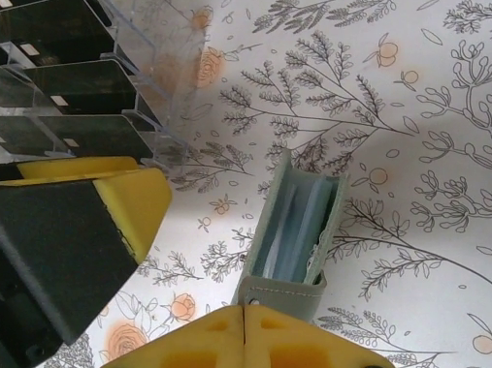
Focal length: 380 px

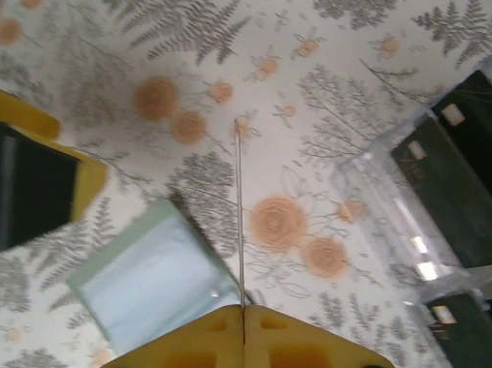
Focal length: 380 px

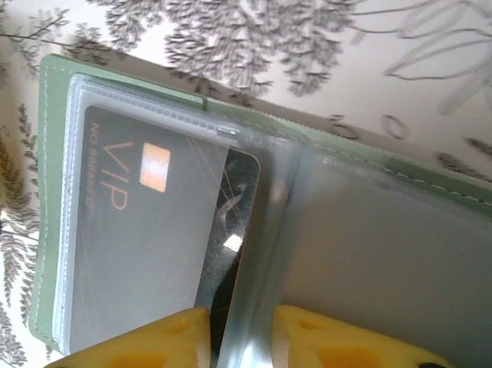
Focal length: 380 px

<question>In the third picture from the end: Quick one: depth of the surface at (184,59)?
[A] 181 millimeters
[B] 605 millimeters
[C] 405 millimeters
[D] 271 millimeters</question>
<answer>D</answer>
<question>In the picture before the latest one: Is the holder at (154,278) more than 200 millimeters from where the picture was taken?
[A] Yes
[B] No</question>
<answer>A</answer>
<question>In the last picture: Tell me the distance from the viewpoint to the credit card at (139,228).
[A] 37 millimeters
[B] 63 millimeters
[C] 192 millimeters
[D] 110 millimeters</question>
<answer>D</answer>
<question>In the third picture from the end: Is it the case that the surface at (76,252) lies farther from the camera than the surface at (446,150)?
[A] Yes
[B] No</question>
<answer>B</answer>
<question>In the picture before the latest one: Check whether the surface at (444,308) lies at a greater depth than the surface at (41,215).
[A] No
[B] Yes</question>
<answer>B</answer>
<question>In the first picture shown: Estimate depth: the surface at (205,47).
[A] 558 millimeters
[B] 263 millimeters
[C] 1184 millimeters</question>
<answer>B</answer>
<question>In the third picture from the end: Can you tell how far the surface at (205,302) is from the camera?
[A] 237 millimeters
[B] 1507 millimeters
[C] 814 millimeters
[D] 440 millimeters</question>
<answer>A</answer>
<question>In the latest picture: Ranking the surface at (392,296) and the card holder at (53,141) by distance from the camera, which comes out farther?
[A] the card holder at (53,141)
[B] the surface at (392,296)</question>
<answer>A</answer>
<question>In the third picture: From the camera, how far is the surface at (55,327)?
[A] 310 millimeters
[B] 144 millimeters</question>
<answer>B</answer>
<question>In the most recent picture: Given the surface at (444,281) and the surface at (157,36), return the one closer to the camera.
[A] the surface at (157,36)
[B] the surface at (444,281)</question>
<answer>B</answer>
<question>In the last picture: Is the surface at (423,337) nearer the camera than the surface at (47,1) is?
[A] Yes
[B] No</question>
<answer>A</answer>
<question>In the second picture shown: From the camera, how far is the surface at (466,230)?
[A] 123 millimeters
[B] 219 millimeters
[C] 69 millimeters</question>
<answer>B</answer>
